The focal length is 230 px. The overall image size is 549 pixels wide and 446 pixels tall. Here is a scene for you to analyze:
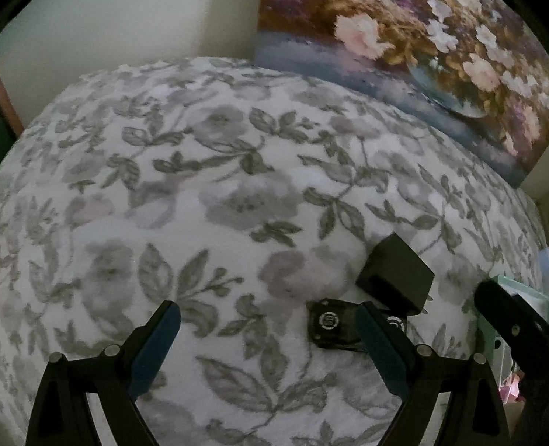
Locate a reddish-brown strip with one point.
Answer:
(0, 96)

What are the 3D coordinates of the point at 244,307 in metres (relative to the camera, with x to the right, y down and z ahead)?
(-0.020, 0.056, 0.141)

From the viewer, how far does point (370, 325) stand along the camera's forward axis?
9.0 centimetres

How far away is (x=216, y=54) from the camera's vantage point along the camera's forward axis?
0.335 meters

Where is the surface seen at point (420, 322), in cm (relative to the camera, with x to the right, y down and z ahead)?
(12.1, 7.8, 14.5)

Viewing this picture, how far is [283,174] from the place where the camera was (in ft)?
0.614

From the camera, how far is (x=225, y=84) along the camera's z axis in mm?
263

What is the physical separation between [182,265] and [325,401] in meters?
0.139

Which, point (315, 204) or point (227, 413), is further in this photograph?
point (315, 204)

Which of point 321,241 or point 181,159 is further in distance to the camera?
point 181,159

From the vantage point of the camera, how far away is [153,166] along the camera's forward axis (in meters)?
0.188

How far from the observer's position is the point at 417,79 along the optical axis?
9.41 inches

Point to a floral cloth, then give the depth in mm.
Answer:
[230,193], 172 mm

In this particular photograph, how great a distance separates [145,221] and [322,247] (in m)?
0.139

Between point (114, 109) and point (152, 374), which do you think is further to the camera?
point (114, 109)

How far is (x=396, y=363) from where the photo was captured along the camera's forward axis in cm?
6.3

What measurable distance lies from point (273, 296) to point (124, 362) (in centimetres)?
10.5

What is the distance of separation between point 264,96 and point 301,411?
31.7 centimetres

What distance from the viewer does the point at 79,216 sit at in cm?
15.6
